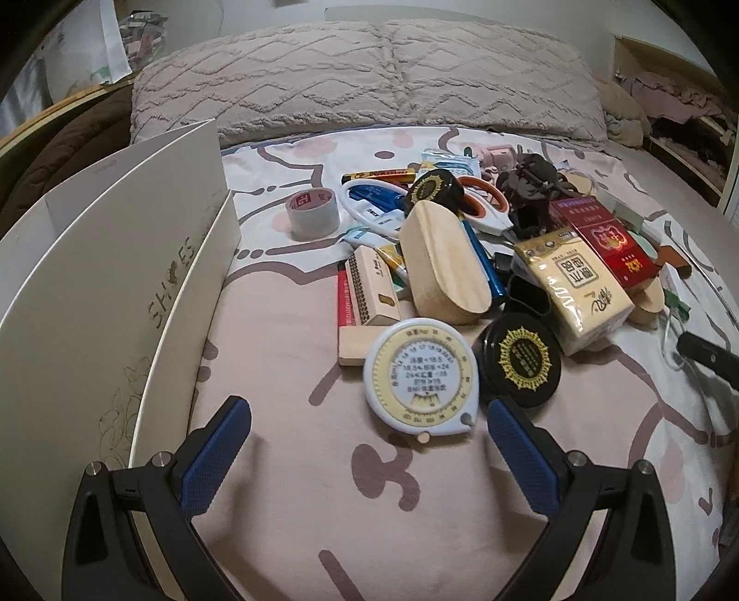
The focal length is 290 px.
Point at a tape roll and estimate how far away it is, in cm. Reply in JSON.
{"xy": [311, 209], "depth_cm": 21.2}
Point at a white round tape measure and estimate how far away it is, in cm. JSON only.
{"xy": [421, 389], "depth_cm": 11.7}
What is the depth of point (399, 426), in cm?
11.3
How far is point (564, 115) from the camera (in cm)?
46.6
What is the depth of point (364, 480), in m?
0.11
